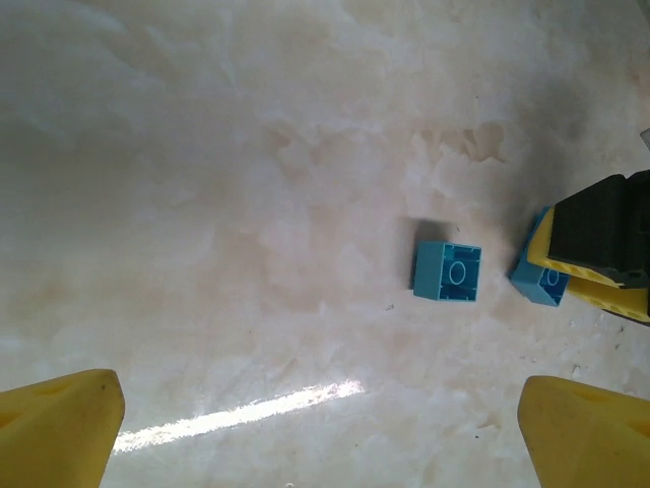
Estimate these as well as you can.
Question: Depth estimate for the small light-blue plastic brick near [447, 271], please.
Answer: 220 mm

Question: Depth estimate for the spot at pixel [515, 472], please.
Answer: 296 mm

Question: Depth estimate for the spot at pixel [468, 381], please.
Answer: 264 mm

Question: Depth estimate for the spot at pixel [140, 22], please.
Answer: 156 mm

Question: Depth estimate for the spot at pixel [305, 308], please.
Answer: 200 mm

